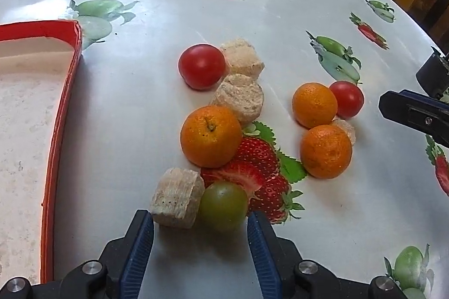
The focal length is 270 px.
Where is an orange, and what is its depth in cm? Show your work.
Pixel: (211, 136)
Edge pixels: (181, 147), (241, 127)
Apparent span = √((241 − 181)² + (147 − 127)²) = 63 px
Physical span ≈ 3.6 cm
Distance from the camera = focal length × physical span / apparent span = 270 × 3.6 / 63 = 15.4 cm
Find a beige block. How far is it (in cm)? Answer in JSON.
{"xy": [177, 197], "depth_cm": 12.5}
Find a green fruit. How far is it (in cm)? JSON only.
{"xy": [224, 205], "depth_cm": 13.0}
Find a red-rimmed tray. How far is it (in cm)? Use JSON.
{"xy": [64, 107], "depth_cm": 13.4}
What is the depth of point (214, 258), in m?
0.14
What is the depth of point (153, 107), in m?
0.18
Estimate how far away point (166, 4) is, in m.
0.25
